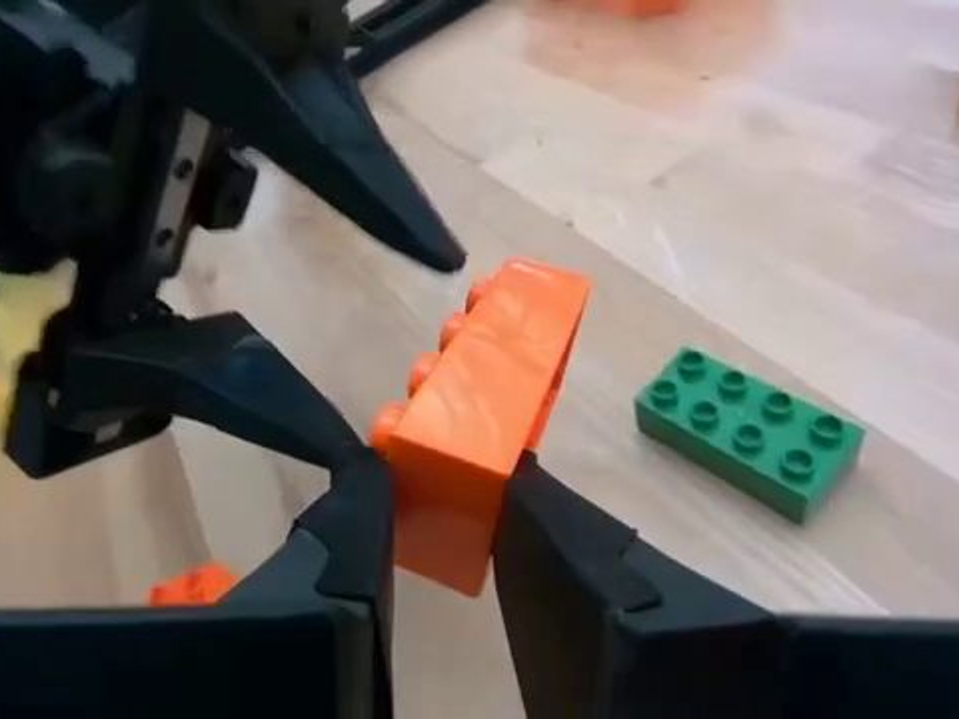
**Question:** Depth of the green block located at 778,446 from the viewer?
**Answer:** Around 20.6 centimetres

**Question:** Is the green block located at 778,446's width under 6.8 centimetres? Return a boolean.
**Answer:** True

